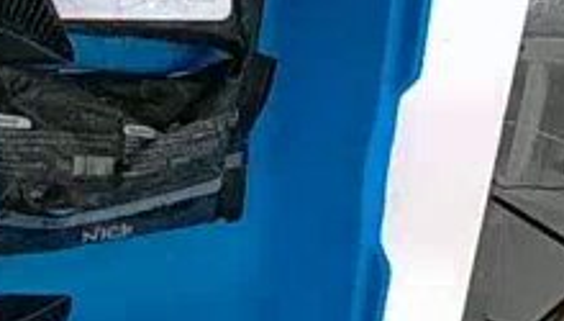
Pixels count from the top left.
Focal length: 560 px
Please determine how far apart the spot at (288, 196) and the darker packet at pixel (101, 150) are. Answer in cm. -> 12.6
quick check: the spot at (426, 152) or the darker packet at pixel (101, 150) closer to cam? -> darker packet at pixel (101, 150)
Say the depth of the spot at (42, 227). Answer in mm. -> 179
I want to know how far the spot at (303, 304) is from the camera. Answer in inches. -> 11.5
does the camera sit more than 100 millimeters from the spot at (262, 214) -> Yes
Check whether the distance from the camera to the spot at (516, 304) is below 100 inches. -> Yes
